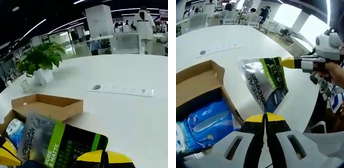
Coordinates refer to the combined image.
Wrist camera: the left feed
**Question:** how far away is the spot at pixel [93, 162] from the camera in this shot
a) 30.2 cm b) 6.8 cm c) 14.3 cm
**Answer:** b)

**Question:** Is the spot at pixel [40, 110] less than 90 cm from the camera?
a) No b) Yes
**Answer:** b)

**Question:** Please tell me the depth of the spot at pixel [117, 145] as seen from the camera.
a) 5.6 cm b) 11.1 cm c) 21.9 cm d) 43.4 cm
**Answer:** c)

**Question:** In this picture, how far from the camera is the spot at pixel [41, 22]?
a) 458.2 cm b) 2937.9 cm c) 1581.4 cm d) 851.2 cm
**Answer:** a)

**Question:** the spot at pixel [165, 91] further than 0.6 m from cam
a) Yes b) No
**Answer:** b)

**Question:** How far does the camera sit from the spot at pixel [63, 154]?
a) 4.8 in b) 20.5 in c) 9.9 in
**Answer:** a)

